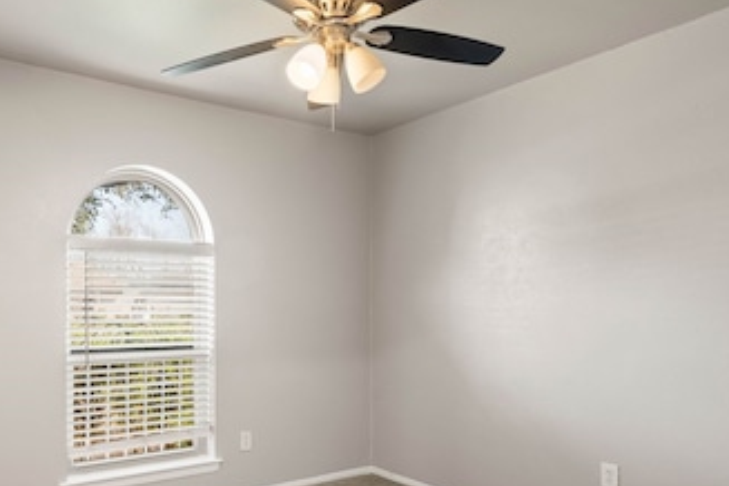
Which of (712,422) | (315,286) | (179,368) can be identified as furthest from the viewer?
(315,286)

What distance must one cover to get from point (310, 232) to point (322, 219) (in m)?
0.14

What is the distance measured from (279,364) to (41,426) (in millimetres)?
1590

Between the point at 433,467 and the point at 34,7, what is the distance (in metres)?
3.47

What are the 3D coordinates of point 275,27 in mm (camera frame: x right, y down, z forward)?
(-429, -958, 2851)

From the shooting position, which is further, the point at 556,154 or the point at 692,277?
the point at 556,154

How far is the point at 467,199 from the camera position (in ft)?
13.2

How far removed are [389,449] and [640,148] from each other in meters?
2.46

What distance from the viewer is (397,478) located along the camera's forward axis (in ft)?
14.0

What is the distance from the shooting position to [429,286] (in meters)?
4.20

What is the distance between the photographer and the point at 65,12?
256 cm

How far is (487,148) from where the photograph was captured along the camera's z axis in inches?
156

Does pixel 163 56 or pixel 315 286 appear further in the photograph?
pixel 315 286

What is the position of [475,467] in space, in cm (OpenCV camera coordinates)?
(65, 139, 380)

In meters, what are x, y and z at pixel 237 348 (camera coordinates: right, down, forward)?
(-0.83, 0.69, 3.80)

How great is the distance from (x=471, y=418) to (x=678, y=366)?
3.98ft

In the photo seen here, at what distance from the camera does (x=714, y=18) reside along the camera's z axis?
10.2ft

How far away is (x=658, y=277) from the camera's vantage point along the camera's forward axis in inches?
125

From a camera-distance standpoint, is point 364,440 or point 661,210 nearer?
point 661,210

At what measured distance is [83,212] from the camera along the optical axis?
3.32 meters

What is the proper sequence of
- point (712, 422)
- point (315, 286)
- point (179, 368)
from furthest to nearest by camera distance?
point (315, 286)
point (179, 368)
point (712, 422)

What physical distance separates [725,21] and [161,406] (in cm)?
336

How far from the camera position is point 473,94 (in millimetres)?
3951
